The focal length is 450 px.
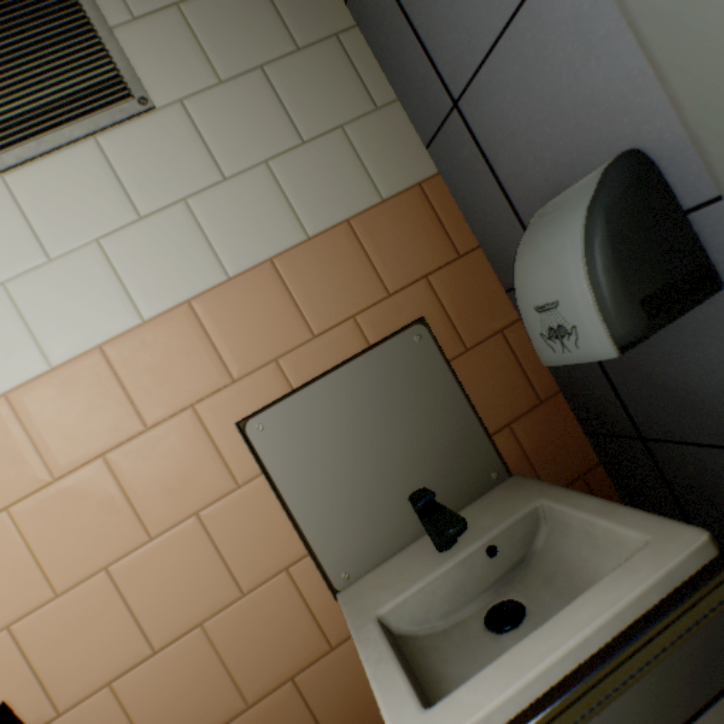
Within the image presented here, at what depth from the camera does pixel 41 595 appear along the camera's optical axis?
1063 mm

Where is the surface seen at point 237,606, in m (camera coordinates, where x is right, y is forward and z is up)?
(-0.33, 1.16, -0.64)

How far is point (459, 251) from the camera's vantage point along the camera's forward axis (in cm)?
138

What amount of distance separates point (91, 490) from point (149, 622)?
364 mm

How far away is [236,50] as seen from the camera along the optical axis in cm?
127

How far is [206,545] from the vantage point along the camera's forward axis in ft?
3.79

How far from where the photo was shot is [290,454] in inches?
47.5

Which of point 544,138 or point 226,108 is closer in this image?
point 544,138

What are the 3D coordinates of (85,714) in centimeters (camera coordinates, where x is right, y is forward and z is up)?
(-67, 106, -86)

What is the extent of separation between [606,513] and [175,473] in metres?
1.00

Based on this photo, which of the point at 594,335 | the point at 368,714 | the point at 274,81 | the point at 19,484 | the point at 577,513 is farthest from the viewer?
the point at 274,81

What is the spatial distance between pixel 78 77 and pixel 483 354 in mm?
1339

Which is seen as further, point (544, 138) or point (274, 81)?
point (274, 81)

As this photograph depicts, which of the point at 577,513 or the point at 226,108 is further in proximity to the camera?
the point at 226,108

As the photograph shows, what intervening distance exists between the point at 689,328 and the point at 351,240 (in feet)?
2.69

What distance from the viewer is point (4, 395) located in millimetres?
1077

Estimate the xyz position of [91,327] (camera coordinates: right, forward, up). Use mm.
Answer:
(-699, 1133, 90)

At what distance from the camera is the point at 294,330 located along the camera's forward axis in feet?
4.10

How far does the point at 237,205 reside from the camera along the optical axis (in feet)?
4.07

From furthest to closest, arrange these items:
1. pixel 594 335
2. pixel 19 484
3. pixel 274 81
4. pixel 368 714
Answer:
pixel 274 81 → pixel 368 714 → pixel 19 484 → pixel 594 335

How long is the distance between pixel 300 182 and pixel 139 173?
1.41ft

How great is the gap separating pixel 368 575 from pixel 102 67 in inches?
59.7

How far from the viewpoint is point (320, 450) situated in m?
1.23
